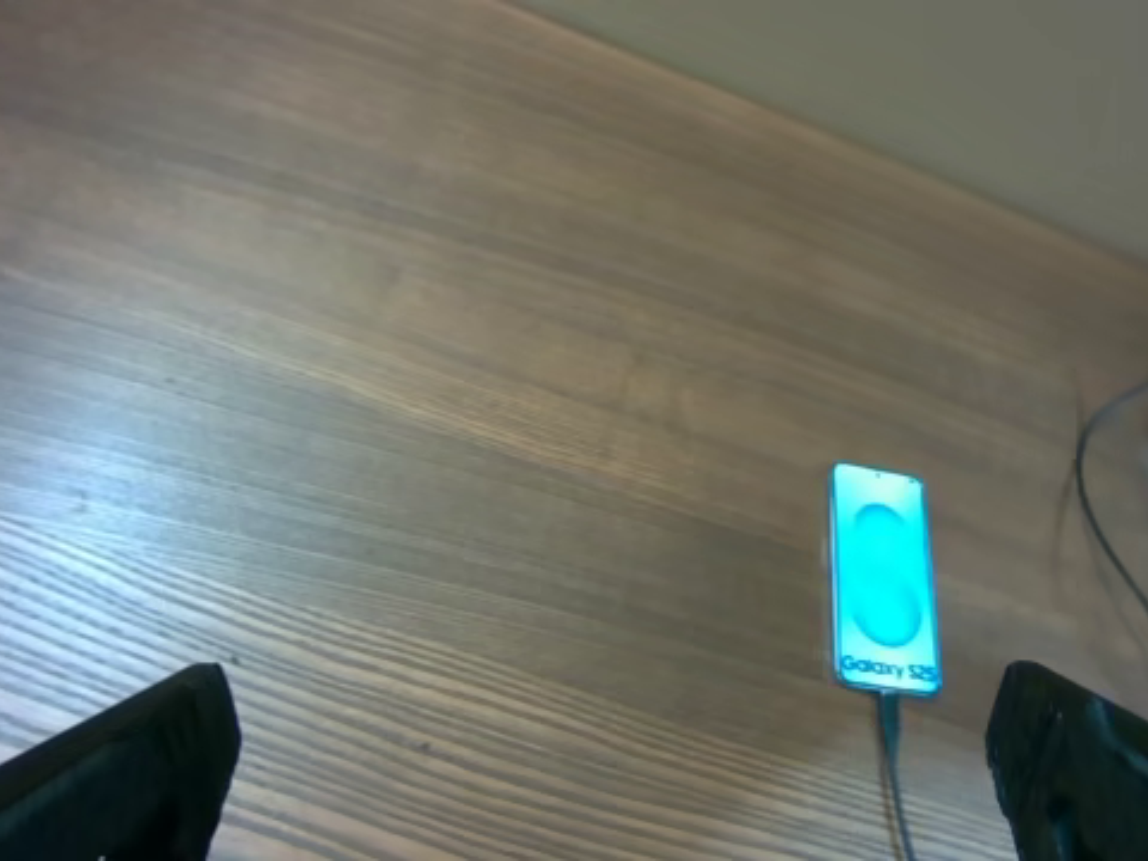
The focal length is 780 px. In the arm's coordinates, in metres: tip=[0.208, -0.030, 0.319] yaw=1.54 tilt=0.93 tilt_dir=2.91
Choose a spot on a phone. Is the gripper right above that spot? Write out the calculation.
Phone: at (886, 656)
Spot straight below the gripper: (436, 778)
Gap right in the image ~ 0.261 m
Gap up in the image ~ 0.072 m
Image right, in the arm's axes = (cos(yaw), sin(yaw)) = (cos(1.54), sin(1.54)) = (0.031, 1.000)
Image up, in the arm's axes = (-sin(yaw), cos(yaw)) = (-1.000, 0.031)
Move = gap right * image right + gap up * image up = 0.261 * (0.031, 1.000) + 0.072 * (-1.000, 0.031) = (-0.064, 0.263) m
Target = tip + move = (0.208, -0.030) + (-0.064, 0.263) = (0.144, 0.233) m
Distance to move = sqrt((-0.064)**2 + 0.263**2) = 0.271 m
Lined up (within 0.02 m)? 0.271 >= 0.02, so no
